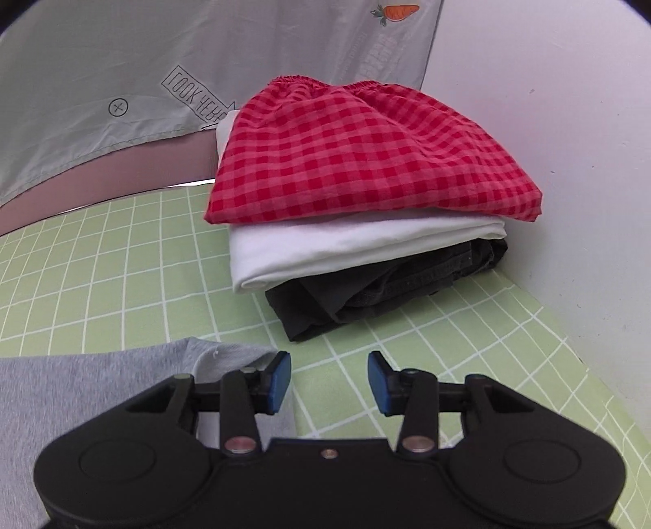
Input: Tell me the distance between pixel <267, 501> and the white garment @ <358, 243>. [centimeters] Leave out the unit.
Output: 15.4
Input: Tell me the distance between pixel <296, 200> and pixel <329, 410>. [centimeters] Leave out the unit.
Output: 13.1
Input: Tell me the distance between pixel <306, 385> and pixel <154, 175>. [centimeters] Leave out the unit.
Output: 34.8
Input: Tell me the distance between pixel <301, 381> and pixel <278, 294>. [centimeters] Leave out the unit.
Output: 6.6
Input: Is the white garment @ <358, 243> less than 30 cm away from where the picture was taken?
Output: yes
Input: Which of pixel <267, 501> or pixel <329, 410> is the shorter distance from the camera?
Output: pixel <267, 501>
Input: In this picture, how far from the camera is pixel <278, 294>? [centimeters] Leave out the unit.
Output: 22.0
